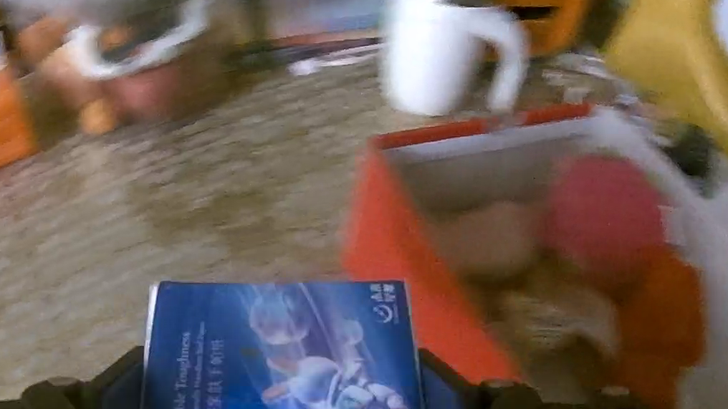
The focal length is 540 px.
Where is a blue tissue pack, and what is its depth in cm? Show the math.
Pixel: (281, 369)
Endpoints: (145, 375), (419, 373)
Span in the image = sqrt((419 - 145)^2 + (375 - 373)^2) = 274 px
Physical span ≈ 6.8 cm
Depth = focal length * physical span / span in the image = 540 * 6.8 / 274 = 13.4 cm
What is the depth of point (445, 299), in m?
0.24
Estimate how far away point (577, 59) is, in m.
0.57
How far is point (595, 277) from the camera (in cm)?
29.1
